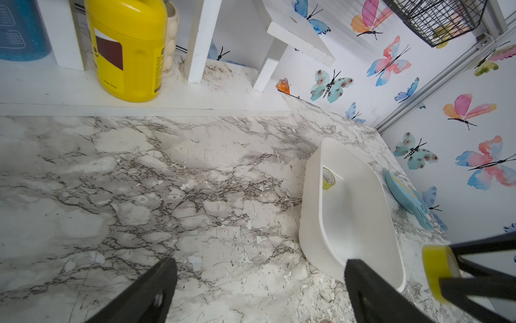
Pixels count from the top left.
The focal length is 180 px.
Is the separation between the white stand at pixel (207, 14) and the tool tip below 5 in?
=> nope
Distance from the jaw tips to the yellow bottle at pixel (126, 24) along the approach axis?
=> 15.2 cm
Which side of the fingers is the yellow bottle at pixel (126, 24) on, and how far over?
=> 13.0 cm to the left
